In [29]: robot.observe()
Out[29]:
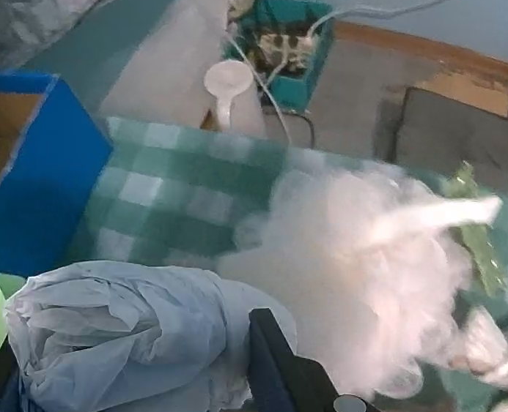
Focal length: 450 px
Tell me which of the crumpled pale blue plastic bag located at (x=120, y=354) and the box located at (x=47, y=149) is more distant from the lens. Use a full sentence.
In terms of distance to the camera, between the crumpled pale blue plastic bag located at (x=120, y=354) and the box located at (x=47, y=149) the larger belongs to the box.
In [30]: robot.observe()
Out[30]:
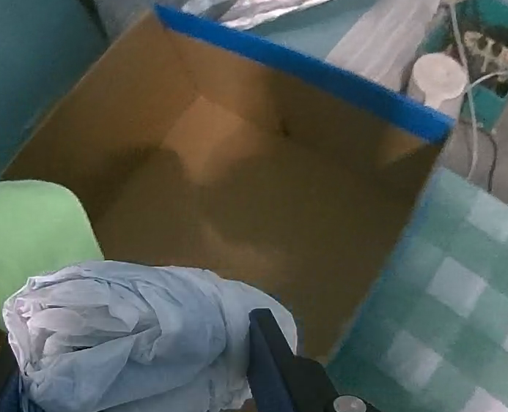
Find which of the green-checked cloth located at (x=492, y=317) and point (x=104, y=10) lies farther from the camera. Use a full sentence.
Of the green-checked cloth located at (x=492, y=317) and point (x=104, y=10), the camera is farther from point (x=104, y=10).
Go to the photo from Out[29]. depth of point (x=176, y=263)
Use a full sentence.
The distance between the lens and point (x=176, y=263) is 356 mm.
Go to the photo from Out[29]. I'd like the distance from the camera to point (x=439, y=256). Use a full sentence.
Judging by eye, point (x=439, y=256) is 223 mm from the camera.
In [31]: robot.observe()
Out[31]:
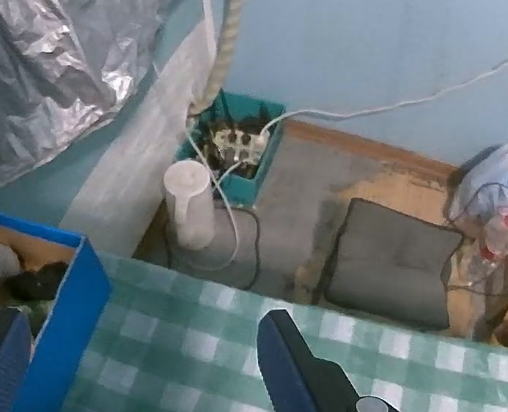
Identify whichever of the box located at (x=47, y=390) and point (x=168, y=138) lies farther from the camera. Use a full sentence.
Comparing how far the box located at (x=47, y=390) and point (x=168, y=138) are from the camera, the farther is point (x=168, y=138).
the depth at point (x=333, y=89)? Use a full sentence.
From the viewpoint of this photo, point (x=333, y=89) is 1373 mm away.
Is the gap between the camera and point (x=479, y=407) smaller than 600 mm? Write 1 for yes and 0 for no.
1
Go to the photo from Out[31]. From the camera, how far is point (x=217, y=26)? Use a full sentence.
The distance from the camera to point (x=217, y=26) is 1317 mm.
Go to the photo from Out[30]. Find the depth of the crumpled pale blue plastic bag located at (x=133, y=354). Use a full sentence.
The crumpled pale blue plastic bag located at (x=133, y=354) is at a depth of 86 mm.
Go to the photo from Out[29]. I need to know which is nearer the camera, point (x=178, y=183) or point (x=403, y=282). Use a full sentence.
From the camera's viewpoint, the closer of point (x=178, y=183) and point (x=403, y=282) is point (x=403, y=282).
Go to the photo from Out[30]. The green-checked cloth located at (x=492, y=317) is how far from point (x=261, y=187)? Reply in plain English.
Straight-line distance, point (x=261, y=187) to the green-checked cloth located at (x=492, y=317): 197 mm.
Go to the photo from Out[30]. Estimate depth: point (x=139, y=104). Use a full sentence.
The camera is separated from point (x=139, y=104) by 335 mm.
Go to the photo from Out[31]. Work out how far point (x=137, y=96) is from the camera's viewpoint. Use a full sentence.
The camera sees point (x=137, y=96) at a depth of 1036 mm.
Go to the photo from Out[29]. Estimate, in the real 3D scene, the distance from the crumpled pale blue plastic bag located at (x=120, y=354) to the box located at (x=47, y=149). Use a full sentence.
The crumpled pale blue plastic bag located at (x=120, y=354) and the box located at (x=47, y=149) sit about 286 mm from each other.
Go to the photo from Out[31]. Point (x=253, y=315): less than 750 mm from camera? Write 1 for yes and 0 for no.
1
